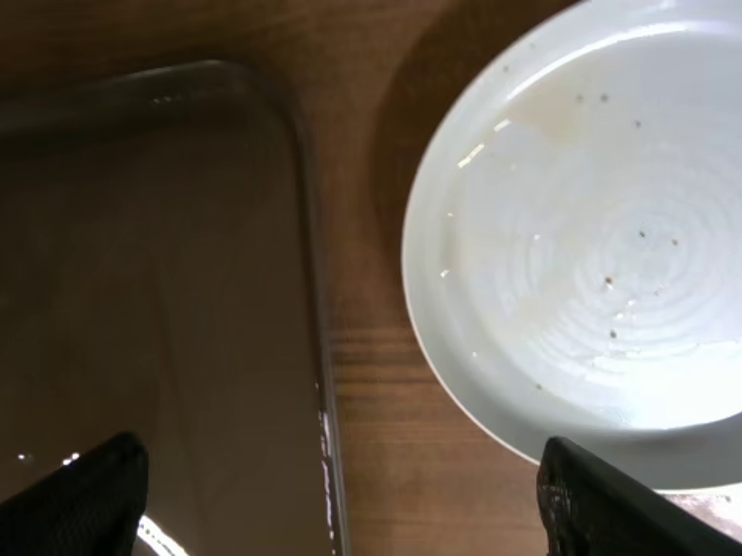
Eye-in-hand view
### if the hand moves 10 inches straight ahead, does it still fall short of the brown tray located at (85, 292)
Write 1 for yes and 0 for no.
0

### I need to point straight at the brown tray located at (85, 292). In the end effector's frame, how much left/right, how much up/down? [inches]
5.6 inches left / 2.0 inches down

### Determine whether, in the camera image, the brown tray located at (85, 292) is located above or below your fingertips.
above

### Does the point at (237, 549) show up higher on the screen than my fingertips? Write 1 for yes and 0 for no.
0

